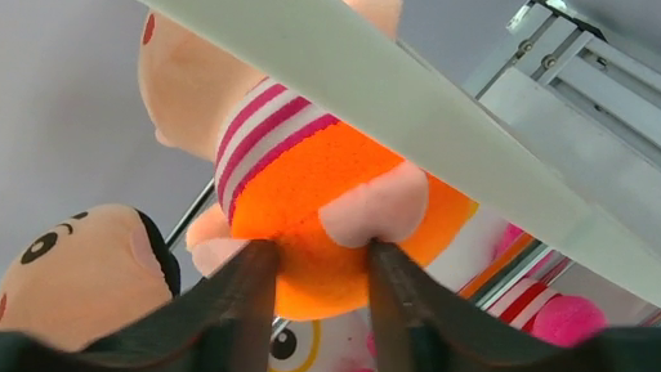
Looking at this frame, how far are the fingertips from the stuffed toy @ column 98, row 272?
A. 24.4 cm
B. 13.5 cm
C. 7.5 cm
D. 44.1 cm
B

